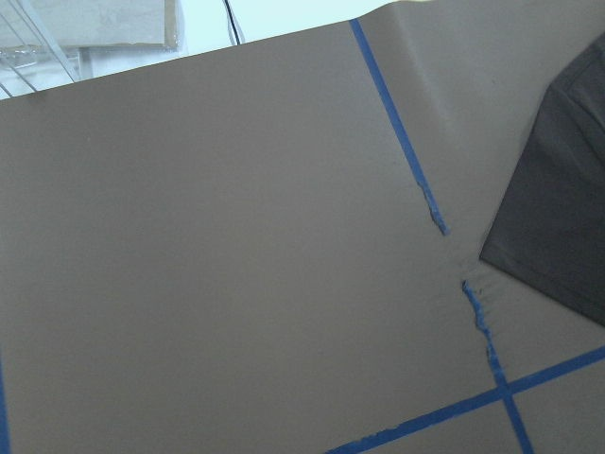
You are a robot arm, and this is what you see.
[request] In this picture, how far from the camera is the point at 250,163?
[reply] 0.429m.
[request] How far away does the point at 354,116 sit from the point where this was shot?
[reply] Depth: 0.451m.
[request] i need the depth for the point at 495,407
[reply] It's about 0.380m away.
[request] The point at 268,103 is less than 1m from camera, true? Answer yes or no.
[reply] yes
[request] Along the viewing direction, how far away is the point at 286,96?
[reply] Approximately 0.452m.
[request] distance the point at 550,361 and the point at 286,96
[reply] The distance is about 0.355m.
